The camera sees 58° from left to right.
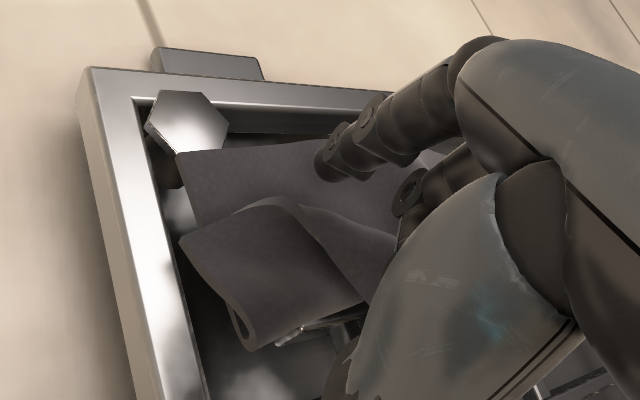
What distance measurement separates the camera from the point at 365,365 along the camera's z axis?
0.101 m

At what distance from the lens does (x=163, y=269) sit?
200 mm

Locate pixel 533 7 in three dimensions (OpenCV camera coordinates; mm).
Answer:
(217, -196, 587)

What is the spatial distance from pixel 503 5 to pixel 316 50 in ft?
0.891

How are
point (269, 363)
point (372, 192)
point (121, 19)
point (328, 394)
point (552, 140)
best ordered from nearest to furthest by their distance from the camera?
point (552, 140) → point (328, 394) → point (269, 363) → point (372, 192) → point (121, 19)

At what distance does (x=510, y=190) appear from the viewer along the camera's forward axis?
8.7 cm

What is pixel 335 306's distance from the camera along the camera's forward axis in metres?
0.211

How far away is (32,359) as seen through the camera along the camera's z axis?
19.9 cm

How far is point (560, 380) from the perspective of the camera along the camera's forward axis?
32.3 centimetres

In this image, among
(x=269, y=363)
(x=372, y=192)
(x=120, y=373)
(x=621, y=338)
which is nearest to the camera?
(x=621, y=338)

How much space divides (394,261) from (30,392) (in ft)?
0.510

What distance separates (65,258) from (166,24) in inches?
5.72

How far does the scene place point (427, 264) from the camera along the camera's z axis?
9.0cm

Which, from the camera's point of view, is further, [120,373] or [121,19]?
[121,19]

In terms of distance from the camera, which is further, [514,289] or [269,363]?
[269,363]

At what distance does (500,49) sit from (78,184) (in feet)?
0.605

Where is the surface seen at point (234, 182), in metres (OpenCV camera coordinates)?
(-0.033, -0.007, 0.222)

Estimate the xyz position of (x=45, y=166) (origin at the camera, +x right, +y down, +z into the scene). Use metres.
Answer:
(-0.112, -0.014, 0.235)

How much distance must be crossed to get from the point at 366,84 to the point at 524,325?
307 mm

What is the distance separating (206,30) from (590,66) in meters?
0.260

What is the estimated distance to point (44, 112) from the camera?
0.246 metres

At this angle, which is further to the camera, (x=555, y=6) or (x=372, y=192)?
(x=555, y=6)

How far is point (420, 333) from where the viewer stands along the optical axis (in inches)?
3.56
